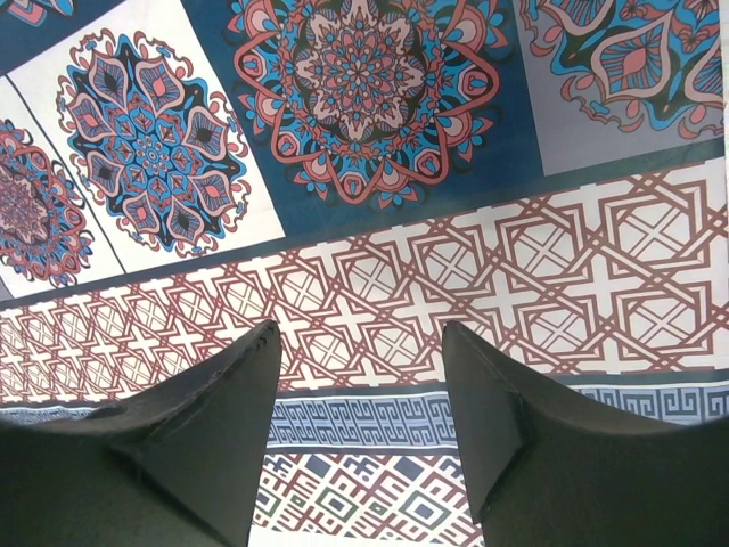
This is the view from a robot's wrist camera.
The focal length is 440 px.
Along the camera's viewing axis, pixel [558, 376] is 19 centimetres out.
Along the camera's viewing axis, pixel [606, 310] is 17 centimetres out.
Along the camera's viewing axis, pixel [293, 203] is 20 centimetres out.
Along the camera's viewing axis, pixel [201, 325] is 26 centimetres out.
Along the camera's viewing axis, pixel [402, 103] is 17 centimetres out.
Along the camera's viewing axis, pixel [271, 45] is 17 centimetres out.
